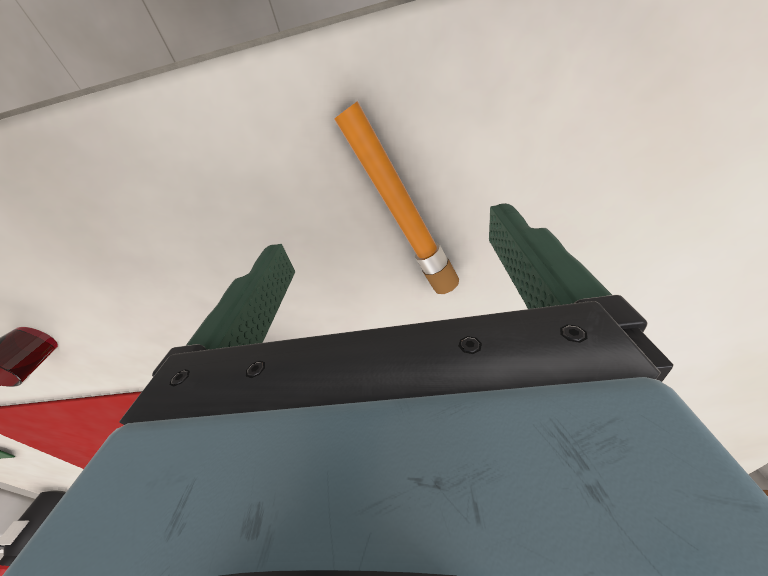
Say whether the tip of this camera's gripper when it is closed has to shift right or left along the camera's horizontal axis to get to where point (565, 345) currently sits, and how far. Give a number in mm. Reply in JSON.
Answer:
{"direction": "right", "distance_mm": 36}

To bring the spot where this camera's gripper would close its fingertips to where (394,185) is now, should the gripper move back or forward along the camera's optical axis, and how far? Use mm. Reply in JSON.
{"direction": "forward", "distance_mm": 63}

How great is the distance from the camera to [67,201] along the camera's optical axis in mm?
247

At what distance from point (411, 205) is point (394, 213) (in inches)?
0.60

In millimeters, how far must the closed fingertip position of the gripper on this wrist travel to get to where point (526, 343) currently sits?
105

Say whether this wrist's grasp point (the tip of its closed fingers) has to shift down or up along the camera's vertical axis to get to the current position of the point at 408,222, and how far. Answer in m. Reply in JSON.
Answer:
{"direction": "up", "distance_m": 0.030}

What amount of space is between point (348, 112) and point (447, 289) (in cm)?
16.9

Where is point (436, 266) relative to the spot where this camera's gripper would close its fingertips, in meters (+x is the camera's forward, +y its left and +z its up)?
(0.103, -0.048, -0.006)

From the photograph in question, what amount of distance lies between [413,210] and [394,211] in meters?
0.016

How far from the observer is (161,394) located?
6.6 centimetres

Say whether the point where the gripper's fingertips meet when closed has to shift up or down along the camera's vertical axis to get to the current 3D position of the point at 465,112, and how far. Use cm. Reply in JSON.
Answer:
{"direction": "up", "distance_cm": 10.2}

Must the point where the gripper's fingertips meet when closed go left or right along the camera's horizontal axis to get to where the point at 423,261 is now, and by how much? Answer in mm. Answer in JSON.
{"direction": "right", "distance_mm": 36}

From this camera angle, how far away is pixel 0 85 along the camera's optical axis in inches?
32.27

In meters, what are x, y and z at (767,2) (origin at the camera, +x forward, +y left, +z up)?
(0.162, -0.226, 0.168)

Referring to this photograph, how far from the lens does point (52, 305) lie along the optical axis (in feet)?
1.081

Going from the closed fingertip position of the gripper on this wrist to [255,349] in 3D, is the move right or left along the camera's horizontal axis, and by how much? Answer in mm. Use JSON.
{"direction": "left", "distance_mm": 33}

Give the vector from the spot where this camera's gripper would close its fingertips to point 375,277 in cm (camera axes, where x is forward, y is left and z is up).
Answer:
(14.4, 0.9, -1.4)

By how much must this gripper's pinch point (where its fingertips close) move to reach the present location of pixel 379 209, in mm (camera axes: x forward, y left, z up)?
(96, 4, 45)

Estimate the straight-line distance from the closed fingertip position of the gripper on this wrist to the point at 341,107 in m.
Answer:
0.120

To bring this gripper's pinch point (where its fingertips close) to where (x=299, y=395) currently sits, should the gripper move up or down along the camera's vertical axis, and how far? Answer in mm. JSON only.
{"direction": "down", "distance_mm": 48}
